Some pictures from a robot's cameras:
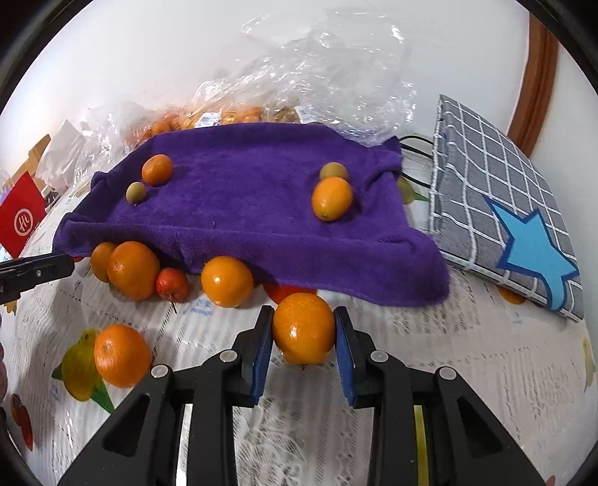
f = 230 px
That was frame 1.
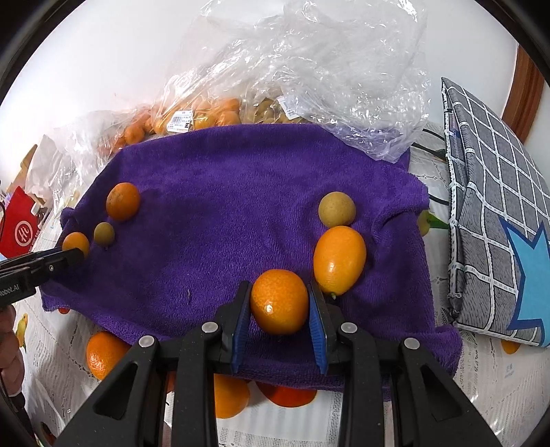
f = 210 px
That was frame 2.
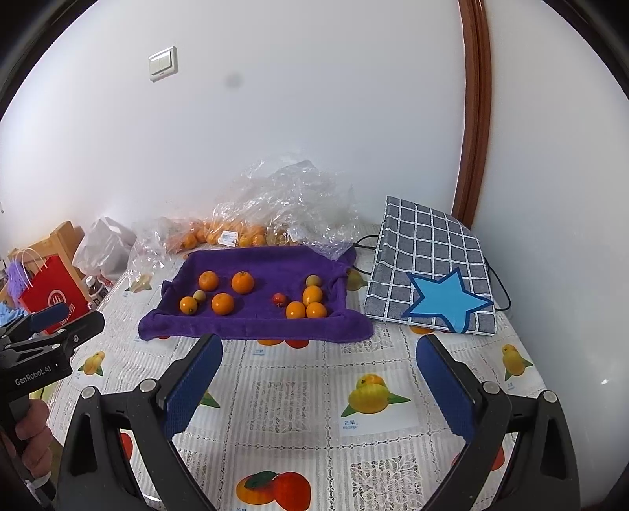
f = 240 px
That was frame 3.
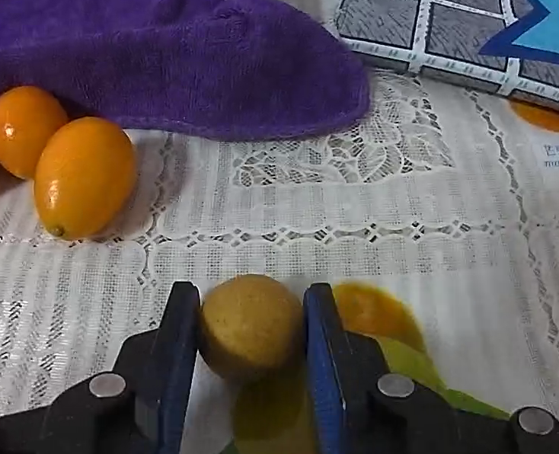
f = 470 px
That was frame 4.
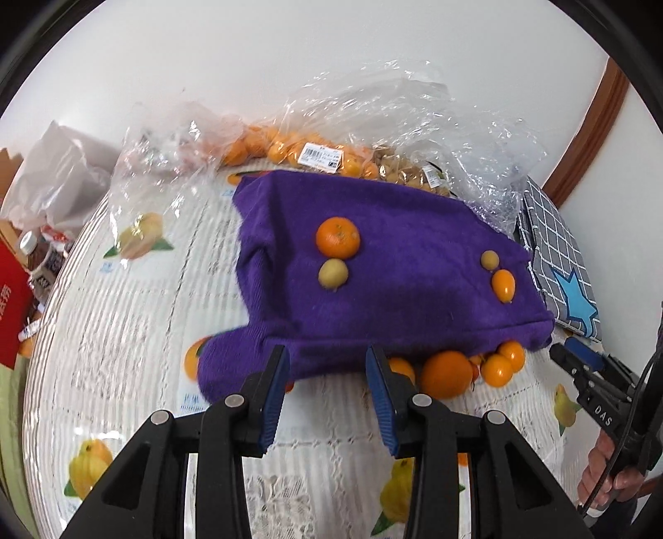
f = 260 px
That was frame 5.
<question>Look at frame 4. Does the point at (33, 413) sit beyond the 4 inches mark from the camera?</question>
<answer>Nope.</answer>
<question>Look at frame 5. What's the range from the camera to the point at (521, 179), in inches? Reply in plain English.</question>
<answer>Along the camera's viewing axis, the point at (521, 179) is 10.8 inches out.</answer>
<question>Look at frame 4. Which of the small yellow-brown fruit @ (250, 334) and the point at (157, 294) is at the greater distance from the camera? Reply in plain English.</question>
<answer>When the small yellow-brown fruit @ (250, 334) and the point at (157, 294) are compared by camera distance, the farther is the point at (157, 294).</answer>
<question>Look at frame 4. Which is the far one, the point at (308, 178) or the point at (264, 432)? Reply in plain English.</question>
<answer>Seen from the camera, of the point at (308, 178) and the point at (264, 432) the further one is the point at (308, 178).</answer>
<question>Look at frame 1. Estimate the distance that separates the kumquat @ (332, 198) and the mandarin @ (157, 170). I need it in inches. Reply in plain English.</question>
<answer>The distance separating the kumquat @ (332, 198) and the mandarin @ (157, 170) is roughly 7.9 inches.</answer>
